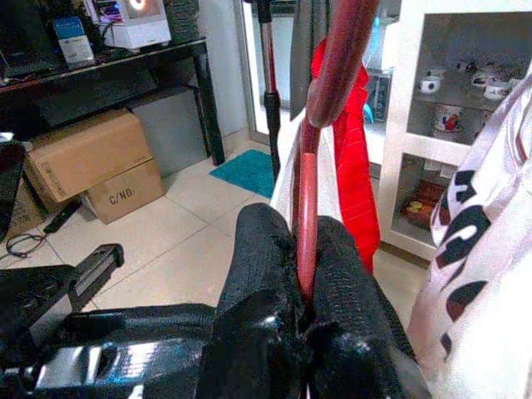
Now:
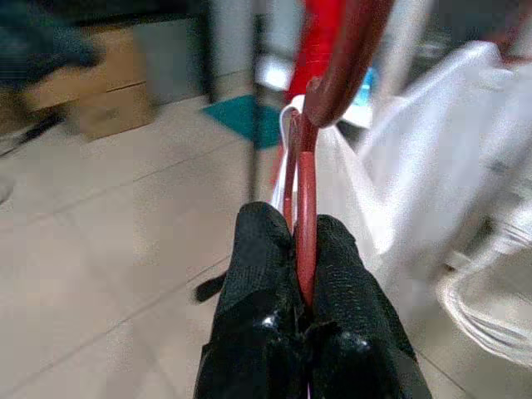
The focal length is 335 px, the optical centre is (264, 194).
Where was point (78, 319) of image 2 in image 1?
out of view
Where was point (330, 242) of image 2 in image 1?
on the gripper
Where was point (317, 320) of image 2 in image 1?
on the gripper
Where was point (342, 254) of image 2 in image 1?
on the gripper
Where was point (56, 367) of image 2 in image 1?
out of view
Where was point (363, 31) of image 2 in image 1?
on the gripper
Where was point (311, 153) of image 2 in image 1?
on the gripper
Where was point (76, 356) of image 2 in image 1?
out of view
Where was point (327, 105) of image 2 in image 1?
on the gripper
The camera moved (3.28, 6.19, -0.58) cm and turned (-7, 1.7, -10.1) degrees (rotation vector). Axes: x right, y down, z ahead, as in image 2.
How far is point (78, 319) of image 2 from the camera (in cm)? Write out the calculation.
In image 1: out of view, so can't triangulate
Depth by eye ≈ 87.9 cm
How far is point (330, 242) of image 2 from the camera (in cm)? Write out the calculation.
In image 1: it moves with the camera, so can't triangulate
Depth by eye ≈ 7.3 cm
